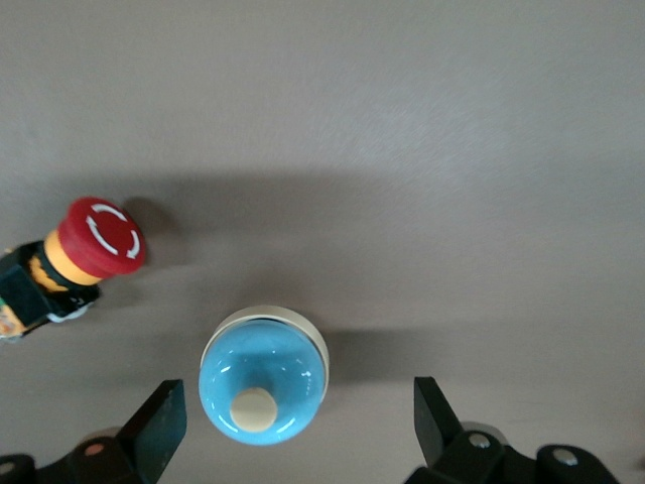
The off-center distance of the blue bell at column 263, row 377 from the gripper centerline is 15 mm left.
